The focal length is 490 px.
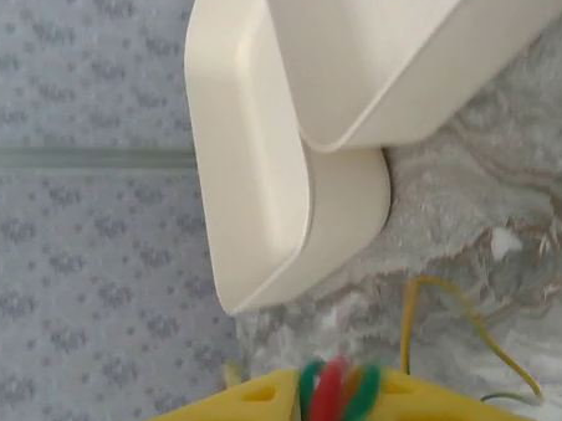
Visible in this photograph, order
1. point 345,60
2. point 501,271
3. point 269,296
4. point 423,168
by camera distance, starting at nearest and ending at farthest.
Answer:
1. point 501,271
2. point 423,168
3. point 345,60
4. point 269,296

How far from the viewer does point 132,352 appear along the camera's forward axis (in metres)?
0.735

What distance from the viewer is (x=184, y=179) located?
89.9 centimetres

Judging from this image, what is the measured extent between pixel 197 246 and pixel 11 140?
329 millimetres

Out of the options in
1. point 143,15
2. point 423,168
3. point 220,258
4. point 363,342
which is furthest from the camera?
point 143,15

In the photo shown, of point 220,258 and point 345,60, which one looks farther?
point 220,258

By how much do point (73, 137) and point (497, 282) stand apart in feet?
2.381

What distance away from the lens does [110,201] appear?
32.77 inches

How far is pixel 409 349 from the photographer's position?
1.133ft

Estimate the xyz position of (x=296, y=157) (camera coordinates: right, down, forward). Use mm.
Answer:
(17, -56, 506)

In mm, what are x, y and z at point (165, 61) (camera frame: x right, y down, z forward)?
(-160, -209, 694)

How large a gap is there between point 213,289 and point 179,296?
56mm

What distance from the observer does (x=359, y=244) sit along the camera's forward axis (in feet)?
1.188

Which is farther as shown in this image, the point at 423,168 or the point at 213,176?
the point at 213,176

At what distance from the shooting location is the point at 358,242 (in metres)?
0.360

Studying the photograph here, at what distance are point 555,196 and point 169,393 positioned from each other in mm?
639

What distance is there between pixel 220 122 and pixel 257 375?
0.334 meters

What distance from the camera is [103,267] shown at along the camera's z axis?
2.557 feet

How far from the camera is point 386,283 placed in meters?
0.370

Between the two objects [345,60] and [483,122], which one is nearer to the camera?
[483,122]

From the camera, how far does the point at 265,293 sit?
0.425 meters

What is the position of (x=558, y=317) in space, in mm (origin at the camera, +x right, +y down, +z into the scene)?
(139, 54, 232)

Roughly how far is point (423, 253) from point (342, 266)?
11.5cm
